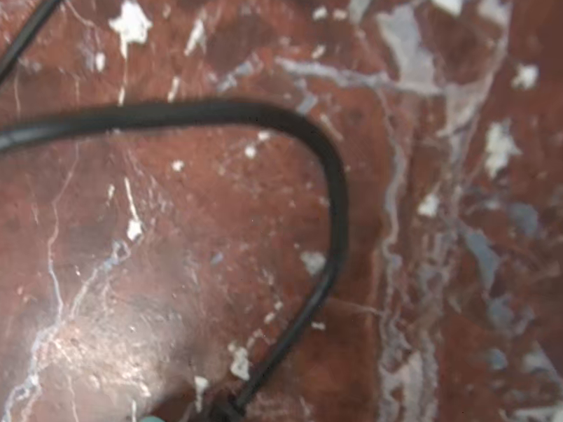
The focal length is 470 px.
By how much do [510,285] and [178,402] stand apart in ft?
0.25

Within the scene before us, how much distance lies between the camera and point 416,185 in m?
0.11

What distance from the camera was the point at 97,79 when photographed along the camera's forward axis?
115 millimetres

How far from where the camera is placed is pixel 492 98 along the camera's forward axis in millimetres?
111

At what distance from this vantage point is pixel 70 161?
0.12 m

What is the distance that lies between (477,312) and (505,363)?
1.1cm

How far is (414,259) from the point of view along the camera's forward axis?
0.372 feet

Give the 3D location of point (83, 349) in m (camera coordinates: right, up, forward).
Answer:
(-0.054, -0.036, 0.120)

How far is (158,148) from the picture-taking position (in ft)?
0.38

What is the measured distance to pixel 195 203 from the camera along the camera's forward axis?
0.379 feet

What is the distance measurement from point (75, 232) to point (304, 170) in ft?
0.20

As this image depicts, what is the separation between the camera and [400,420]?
0.378ft

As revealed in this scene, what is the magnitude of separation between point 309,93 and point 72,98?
0.06 m

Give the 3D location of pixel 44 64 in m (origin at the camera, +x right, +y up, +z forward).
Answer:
(-0.061, 0.037, 0.116)

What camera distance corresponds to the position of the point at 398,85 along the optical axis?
112mm

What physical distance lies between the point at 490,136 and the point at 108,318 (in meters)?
0.09

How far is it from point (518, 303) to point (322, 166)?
4.6 cm

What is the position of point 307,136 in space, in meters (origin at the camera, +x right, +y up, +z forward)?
(0.004, 0.014, 0.109)
